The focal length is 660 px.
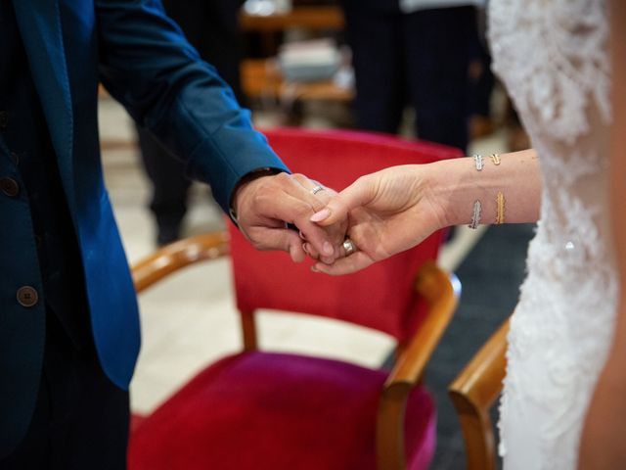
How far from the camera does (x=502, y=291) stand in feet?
8.61

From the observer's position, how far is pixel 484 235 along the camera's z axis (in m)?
3.11

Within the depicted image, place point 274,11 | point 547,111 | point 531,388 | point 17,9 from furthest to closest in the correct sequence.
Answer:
point 274,11, point 17,9, point 531,388, point 547,111

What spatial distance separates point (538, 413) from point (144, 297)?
2319 millimetres

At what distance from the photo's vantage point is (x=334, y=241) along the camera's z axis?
3.19 feet

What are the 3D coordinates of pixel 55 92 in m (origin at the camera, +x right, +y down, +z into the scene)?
(-0.31, -0.17, 0.80)

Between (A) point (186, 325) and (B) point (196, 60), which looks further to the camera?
(A) point (186, 325)

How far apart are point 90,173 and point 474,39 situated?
228 centimetres

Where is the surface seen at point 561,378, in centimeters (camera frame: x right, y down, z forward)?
(22, 13, 58)

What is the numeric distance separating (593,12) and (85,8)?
0.66 m

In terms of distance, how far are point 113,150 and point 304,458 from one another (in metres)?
3.81

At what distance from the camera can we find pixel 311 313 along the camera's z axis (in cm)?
140

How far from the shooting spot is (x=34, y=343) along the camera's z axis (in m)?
0.83

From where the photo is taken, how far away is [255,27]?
586 centimetres

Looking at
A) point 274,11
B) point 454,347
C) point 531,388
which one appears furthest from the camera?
point 274,11

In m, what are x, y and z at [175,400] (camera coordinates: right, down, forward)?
(-0.27, 0.33, 1.30)

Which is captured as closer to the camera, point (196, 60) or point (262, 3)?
point (196, 60)

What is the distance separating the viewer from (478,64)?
10.7 ft

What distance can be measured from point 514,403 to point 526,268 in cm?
14

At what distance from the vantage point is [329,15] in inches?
219

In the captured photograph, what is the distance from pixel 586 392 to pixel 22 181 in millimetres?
654

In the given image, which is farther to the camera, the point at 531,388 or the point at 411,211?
the point at 411,211

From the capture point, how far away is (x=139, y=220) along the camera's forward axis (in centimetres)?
354
